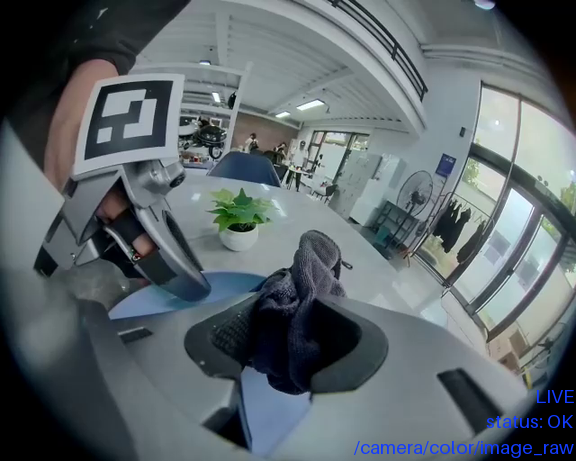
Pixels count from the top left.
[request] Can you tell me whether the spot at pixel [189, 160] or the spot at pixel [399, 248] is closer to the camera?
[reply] That's the spot at pixel [189, 160].
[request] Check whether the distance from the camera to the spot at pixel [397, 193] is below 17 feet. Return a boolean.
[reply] true
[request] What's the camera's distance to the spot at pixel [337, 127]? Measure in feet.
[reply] About 13.2 feet from the camera.
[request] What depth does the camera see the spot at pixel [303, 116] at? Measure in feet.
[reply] Looks like 15.2 feet.
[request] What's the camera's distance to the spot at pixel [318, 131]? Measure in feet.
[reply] Roughly 16.6 feet.
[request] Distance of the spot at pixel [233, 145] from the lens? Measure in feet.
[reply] It's about 15.3 feet away.
